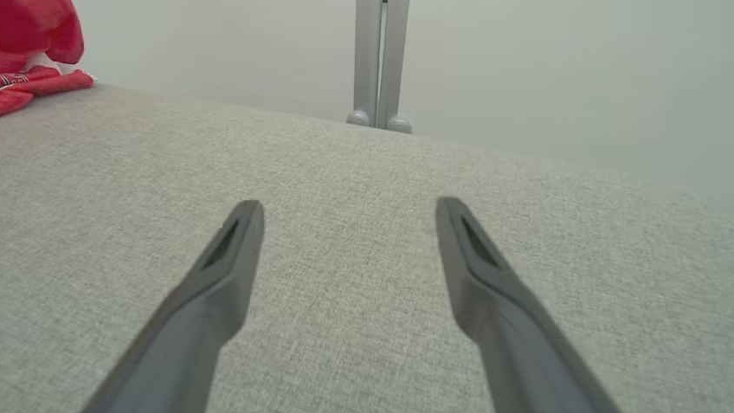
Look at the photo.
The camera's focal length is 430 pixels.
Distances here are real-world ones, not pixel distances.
| distance from the spot at (x=87, y=287) to the spot at (x=380, y=35) | 0.55 m |
| the spot at (x=702, y=227) distance from viewpoint | 0.27 m |
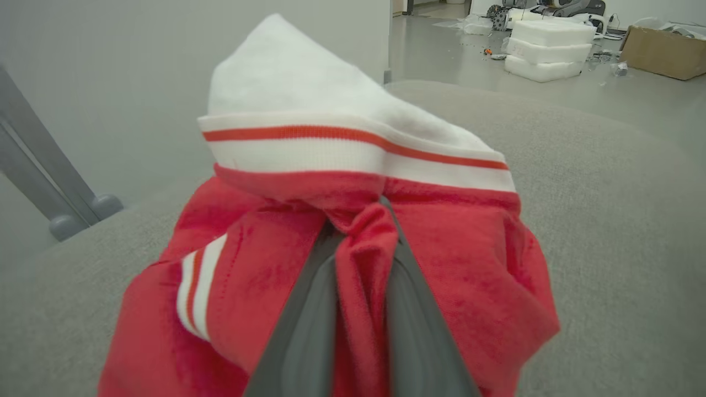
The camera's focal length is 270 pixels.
| distance from the spot at (x=620, y=370) to the spot at (x=563, y=148) | 0.25 m |
| the spot at (x=388, y=184) distance from viewpoint | 0.10 m |
